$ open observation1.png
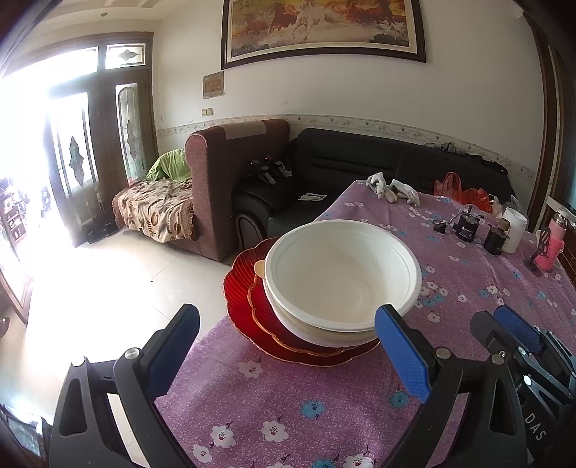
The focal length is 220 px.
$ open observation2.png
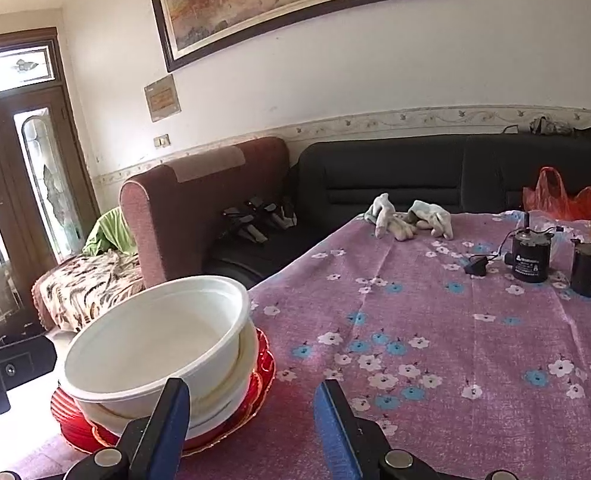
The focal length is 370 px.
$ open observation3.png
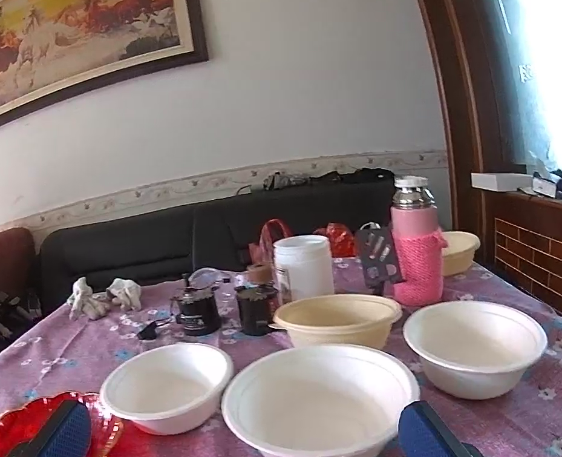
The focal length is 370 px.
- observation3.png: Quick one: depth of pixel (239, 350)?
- 0.45m, roughly.
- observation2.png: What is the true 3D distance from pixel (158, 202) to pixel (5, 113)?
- Roughly 2.35m.
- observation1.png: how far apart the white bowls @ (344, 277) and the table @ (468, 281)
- It's about 0.29m.
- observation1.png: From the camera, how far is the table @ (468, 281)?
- The table @ (468, 281) sits about 0.32m away.
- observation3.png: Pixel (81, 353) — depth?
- The camera is 0.49m from pixel (81, 353).
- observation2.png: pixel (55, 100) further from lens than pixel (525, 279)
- yes
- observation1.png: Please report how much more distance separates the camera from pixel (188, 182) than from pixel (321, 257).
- It's 1.71m farther away.
